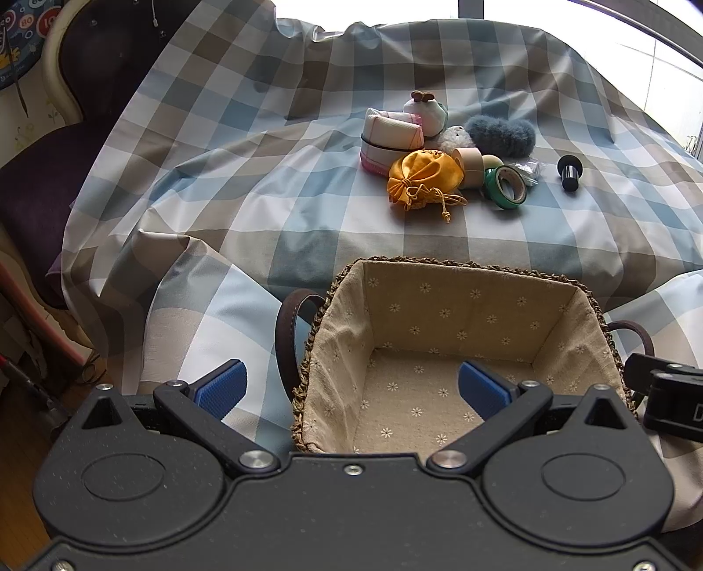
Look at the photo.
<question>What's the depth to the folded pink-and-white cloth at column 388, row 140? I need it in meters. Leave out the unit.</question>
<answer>0.366</answer>
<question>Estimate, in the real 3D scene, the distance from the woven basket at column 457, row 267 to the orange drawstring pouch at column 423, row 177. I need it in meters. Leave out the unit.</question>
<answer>0.118</answer>
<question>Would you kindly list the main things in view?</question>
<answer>Basket, drawstring pouch, tape rolls, fuzzy roll, folded cloth, small plush-like items, checked cloth, gripper</answer>
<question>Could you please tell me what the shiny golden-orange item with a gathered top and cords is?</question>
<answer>It is a small drawstring pouch.</answer>
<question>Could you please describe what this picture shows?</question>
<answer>A dark gripper with blue pads is held over an empty fabric-lined basket on a checked cloth, with a cluster of small items lying behind it.</answer>
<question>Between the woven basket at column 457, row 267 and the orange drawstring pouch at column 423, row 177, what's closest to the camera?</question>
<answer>woven basket</answer>
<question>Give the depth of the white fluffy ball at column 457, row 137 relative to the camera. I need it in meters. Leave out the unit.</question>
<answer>0.366</answer>
